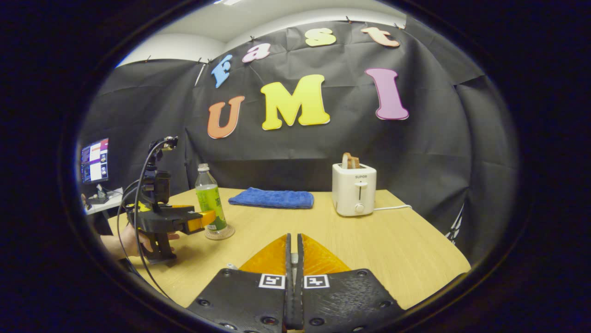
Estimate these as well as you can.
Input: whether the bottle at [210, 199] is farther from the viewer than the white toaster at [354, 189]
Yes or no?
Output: No
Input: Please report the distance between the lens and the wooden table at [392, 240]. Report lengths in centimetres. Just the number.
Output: 25.5
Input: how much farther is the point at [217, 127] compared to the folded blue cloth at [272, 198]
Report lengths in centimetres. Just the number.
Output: 22.4
